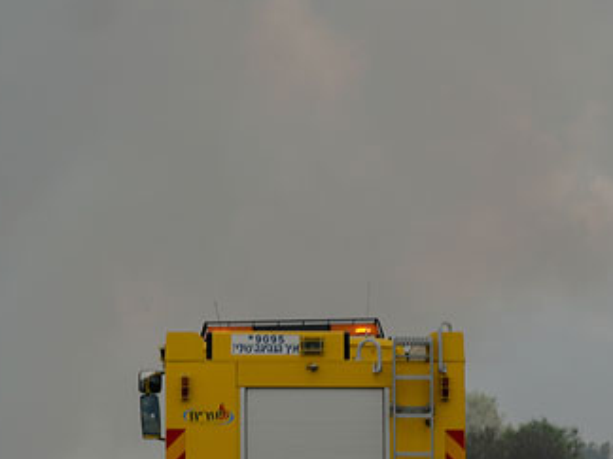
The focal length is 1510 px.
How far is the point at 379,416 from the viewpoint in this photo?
1343 cm

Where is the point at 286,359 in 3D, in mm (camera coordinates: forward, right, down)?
(13511, -178, 1170)

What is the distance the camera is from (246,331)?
13.6 m

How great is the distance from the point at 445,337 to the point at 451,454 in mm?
1039

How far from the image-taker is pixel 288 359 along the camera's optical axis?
44.3 feet

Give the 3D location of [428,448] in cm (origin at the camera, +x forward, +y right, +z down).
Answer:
(1335, 108, 194)

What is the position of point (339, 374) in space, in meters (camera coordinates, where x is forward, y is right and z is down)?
(13.49, 0.30, 1.30)

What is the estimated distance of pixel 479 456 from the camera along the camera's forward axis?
234 ft

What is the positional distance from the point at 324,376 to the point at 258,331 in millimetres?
742

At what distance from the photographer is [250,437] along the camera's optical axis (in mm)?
13357

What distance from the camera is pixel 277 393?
44.1 feet

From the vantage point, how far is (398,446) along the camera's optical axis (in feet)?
43.8

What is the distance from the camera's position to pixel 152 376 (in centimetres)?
1366

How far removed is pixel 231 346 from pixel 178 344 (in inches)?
18.8

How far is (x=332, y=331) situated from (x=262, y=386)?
1013mm

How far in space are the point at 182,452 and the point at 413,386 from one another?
6.98ft

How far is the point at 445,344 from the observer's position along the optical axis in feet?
44.3
